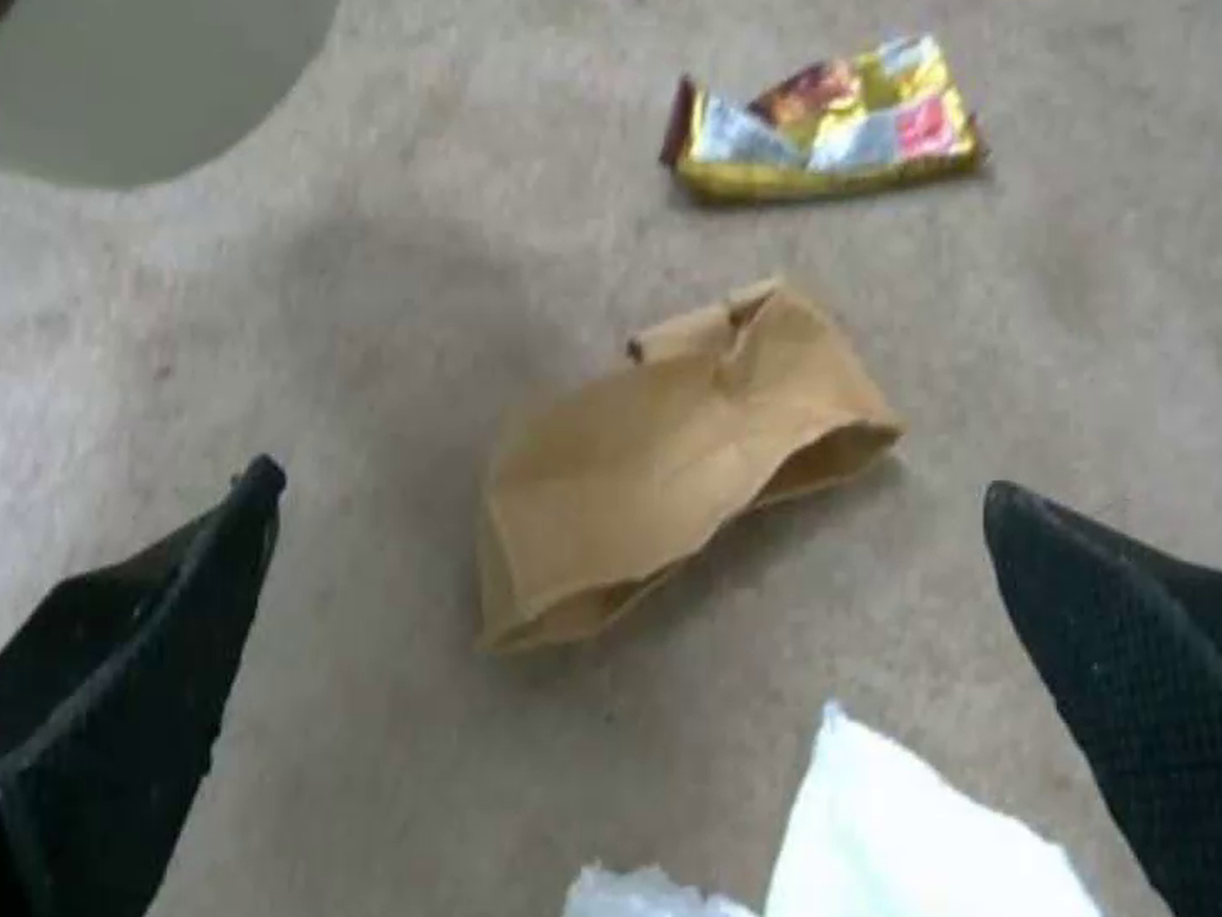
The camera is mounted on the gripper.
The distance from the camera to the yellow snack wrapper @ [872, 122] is 19.2 in.
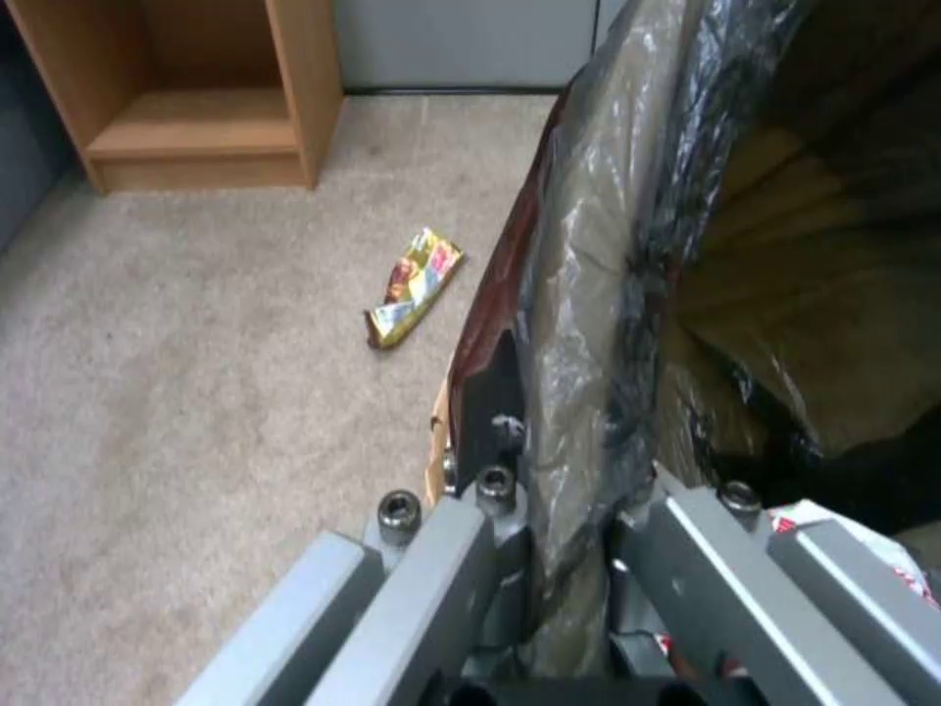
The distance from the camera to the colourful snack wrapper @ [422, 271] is 27.8 in.
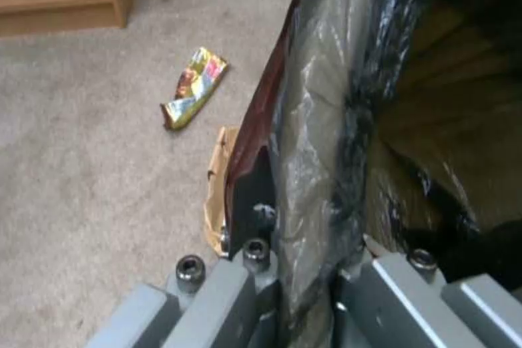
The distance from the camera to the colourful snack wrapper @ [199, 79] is 27.3 in.
